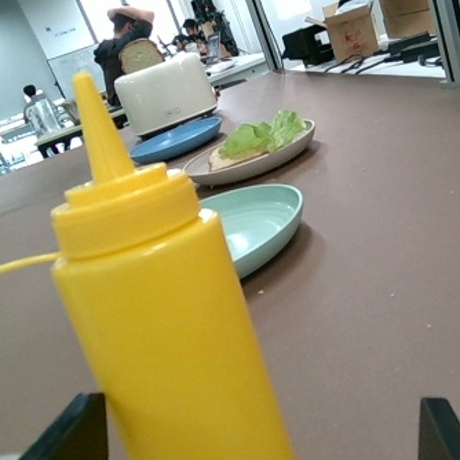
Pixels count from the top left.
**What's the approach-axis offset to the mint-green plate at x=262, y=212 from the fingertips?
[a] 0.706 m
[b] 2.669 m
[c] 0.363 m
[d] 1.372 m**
c

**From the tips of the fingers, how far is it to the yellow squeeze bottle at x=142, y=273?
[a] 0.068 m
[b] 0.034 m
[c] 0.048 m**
a

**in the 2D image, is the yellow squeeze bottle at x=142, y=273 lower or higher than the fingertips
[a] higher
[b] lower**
a

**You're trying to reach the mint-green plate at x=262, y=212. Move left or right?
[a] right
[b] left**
b

